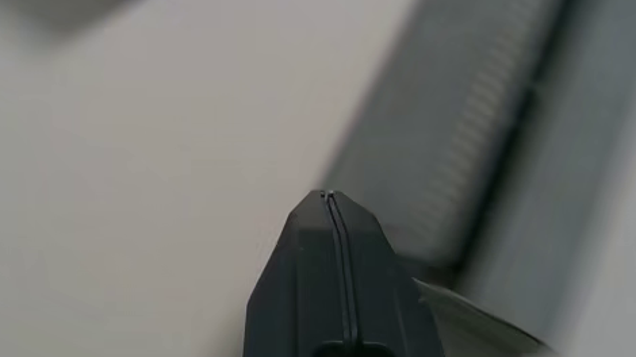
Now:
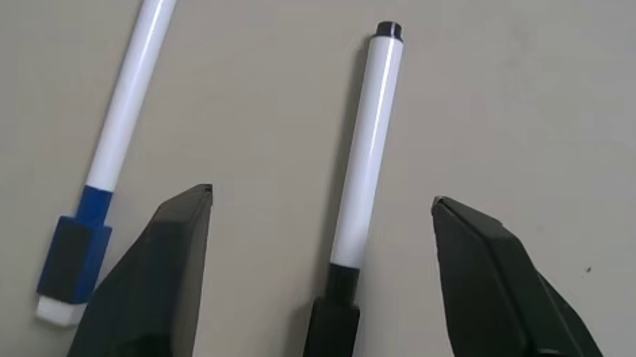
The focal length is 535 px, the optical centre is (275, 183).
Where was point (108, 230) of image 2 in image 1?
out of view
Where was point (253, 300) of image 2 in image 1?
out of view
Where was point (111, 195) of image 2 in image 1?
out of view
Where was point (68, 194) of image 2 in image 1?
out of view
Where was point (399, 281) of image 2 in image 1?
out of view
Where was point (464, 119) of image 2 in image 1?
out of view
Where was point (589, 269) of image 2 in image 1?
out of view
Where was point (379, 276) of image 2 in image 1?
out of view
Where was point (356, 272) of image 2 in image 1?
out of view
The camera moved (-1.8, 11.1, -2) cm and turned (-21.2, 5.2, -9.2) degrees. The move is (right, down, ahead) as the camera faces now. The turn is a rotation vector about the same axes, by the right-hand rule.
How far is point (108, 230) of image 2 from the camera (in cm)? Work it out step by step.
Same point in image 1: out of view, so can't triangulate
Depth: about 18.0 cm
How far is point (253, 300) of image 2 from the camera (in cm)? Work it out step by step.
Same point in image 1: out of view, so can't triangulate
Depth: about 17.4 cm
